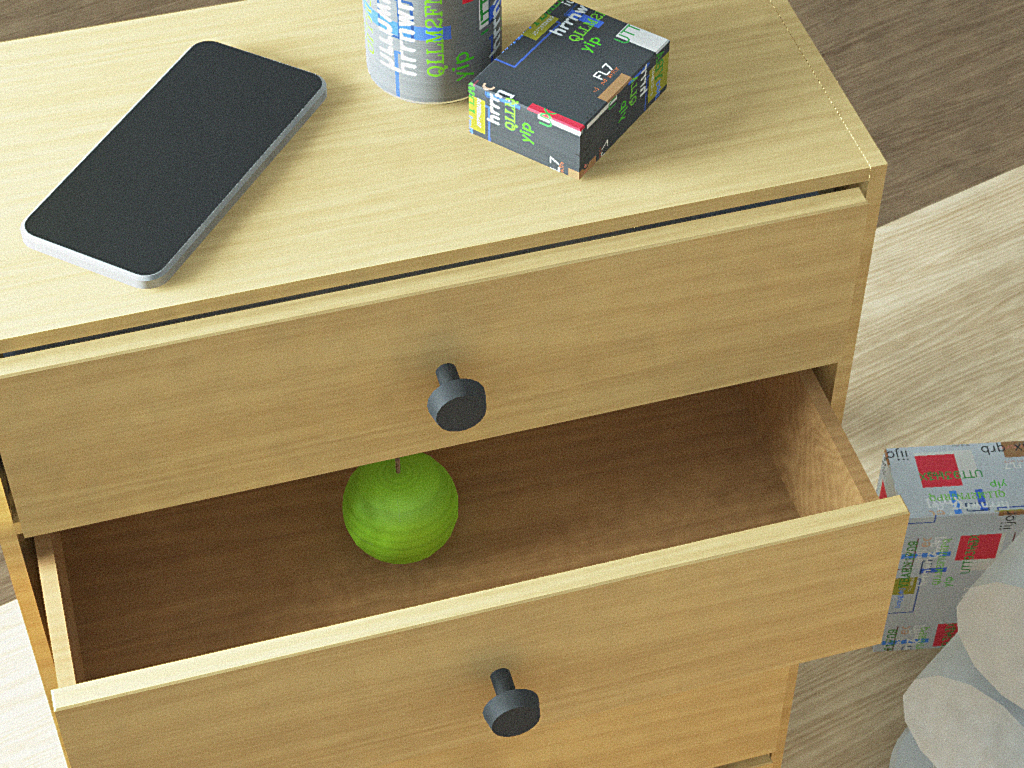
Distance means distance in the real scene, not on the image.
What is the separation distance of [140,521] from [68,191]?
0.812 ft

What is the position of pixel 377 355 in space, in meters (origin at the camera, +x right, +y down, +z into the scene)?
(-0.061, -0.013, 0.940)

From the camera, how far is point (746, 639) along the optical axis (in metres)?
1.03

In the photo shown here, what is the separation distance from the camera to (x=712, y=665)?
1.04 m

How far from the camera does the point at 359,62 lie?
1012 millimetres

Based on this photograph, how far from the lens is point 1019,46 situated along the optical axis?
3.35 metres

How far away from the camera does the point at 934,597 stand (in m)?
1.47

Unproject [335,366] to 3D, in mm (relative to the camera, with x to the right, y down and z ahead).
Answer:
(-80, -8, 938)

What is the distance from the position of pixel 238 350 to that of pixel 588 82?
0.20 meters

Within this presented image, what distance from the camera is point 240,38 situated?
1025 mm

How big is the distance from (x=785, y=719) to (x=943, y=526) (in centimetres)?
19.9

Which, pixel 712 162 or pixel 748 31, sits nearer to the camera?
pixel 712 162

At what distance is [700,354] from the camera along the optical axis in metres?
1.00

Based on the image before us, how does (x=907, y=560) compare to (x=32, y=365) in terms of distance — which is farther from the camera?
(x=907, y=560)

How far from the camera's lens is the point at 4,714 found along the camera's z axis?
148.2 centimetres

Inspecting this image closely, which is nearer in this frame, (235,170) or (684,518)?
(235,170)

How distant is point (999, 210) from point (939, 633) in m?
0.49
